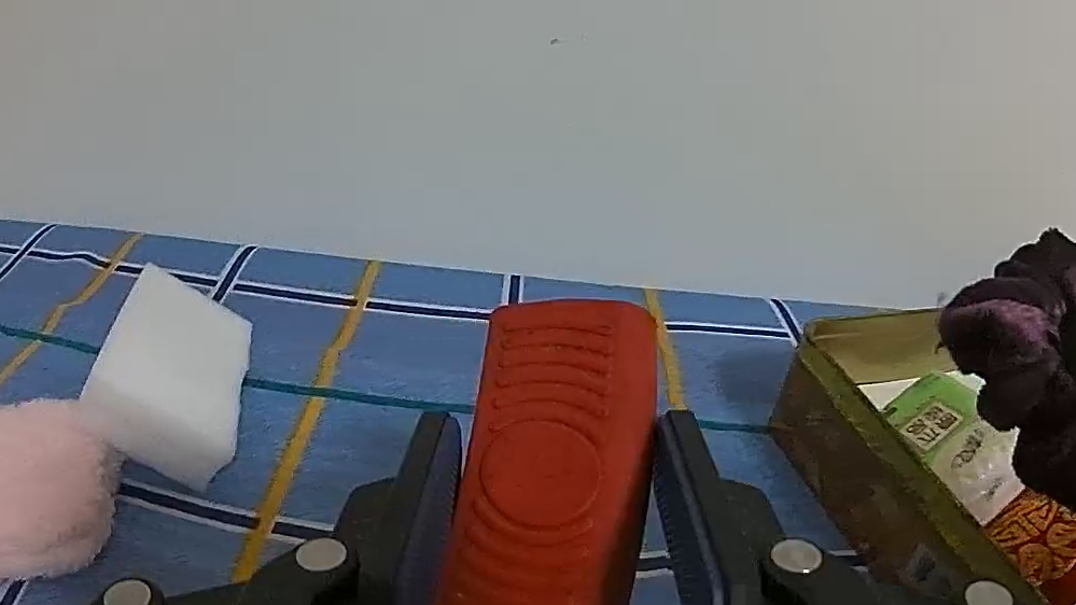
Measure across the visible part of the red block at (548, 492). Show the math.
Physical size ≈ 3.3 cm
Opposite edges: (462, 475), (646, 513)
Size in pixels = sqrt((646 - 462)^2 + (513 - 475)^2) = 188 px
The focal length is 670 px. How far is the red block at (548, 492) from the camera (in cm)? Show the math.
Depth = focal length * physical size / size in pixels = 670 * 3.3 / 188 = 11.8 cm
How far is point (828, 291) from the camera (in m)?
0.390
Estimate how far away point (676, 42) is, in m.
0.322
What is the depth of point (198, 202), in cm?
35.6
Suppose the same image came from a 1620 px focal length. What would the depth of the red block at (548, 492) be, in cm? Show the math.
Depth = focal length * physical size / size in pixels = 1620 * 3.3 / 188 = 28.4 cm
